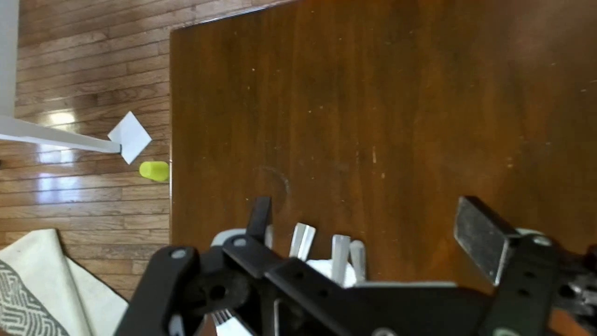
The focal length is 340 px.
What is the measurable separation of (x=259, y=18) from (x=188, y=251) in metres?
0.32

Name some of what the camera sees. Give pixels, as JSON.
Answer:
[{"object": "white paper", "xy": [322, 266]}]

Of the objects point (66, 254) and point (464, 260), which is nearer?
point (464, 260)

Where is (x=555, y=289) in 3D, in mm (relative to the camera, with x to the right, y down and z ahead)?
(64, 30, 86)

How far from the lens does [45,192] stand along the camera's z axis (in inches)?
55.59

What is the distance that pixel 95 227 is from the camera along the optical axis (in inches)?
51.93

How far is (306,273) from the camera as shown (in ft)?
0.30

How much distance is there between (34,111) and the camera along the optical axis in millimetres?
1493

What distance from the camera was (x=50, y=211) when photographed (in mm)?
1396

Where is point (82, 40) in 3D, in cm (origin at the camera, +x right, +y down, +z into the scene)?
(-91.6, -54.2, 143.8)

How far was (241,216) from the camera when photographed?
0.35m

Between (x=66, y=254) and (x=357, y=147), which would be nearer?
(x=357, y=147)

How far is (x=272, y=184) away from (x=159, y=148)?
1.05 meters

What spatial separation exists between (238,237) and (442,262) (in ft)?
0.78

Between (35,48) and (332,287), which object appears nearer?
(332,287)

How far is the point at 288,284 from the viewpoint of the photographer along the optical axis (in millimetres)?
87

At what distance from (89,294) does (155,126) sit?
0.69 metres

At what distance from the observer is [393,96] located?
1.041ft
